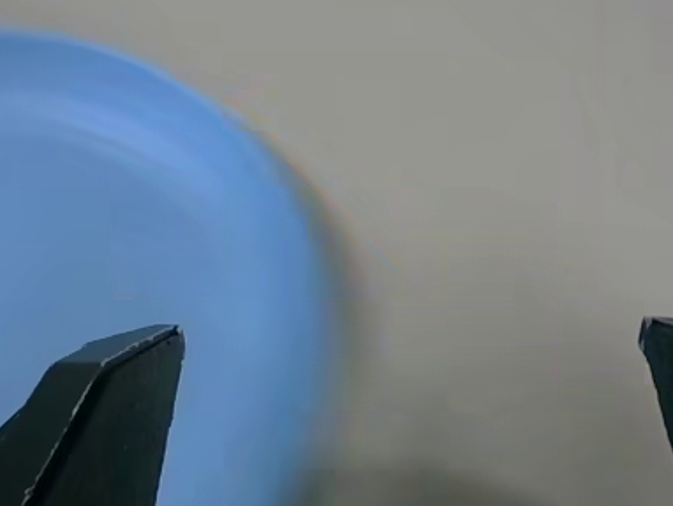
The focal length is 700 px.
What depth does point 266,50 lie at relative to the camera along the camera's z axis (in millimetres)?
240

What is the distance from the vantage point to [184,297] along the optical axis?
197 millimetres

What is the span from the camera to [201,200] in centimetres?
21.1

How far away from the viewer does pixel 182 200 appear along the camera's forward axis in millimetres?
211

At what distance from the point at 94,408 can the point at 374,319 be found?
13.2cm

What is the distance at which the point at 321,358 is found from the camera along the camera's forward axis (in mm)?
189

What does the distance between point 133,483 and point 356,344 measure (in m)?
0.115

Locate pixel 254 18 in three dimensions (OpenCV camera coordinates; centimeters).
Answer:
(-2.9, -8.3, 24.7)

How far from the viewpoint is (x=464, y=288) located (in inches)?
8.19

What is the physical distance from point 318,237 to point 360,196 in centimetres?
2.0

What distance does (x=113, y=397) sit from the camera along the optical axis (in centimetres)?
7.6

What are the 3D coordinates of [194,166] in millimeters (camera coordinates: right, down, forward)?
(-44, -27, 215)

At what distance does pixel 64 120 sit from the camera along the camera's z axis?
216 mm

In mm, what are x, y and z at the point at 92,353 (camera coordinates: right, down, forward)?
(-29, 12, 83)

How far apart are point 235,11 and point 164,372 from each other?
183mm

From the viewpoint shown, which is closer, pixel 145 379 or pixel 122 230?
pixel 145 379

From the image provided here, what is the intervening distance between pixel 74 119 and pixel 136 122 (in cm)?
1.9

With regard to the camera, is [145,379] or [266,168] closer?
[145,379]

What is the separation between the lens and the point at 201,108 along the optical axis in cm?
22.2

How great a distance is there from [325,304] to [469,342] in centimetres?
4.3
